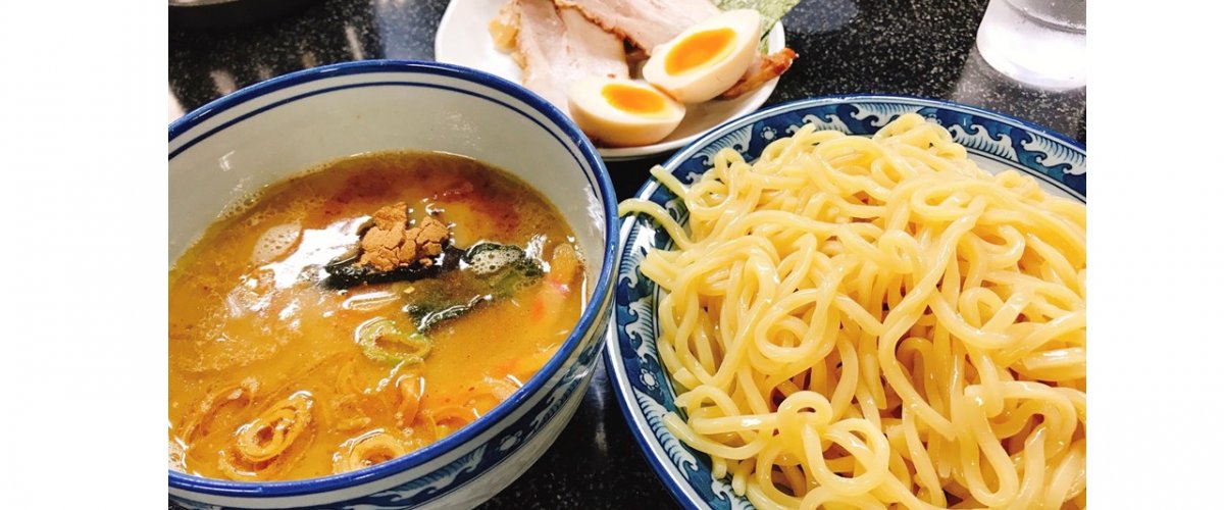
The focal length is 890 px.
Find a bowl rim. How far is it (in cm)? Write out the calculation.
Location: (520, 393)
Edge pixels: (344, 489), (472, 69)
Apparent size = sqrt((472 - 344)**2 + (489 - 69)**2) = 439 px
Actual size ~ 13.1 cm
Depth = focal length * actual size / apparent size = 890 * 13.1 / 439 = 26.6 cm
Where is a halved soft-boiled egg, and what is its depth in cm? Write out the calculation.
Location: (623, 111)
Edge pixels: (569, 102), (679, 121)
Apparent size = sqrt((679 - 569)**2 + (121 - 102)**2) = 112 px
Actual size ~ 6.1 cm
Depth = focal length * actual size / apparent size = 890 * 6.1 / 112 = 48.5 cm
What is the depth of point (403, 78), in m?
0.347
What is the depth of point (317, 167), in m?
0.379
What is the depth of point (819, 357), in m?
0.341
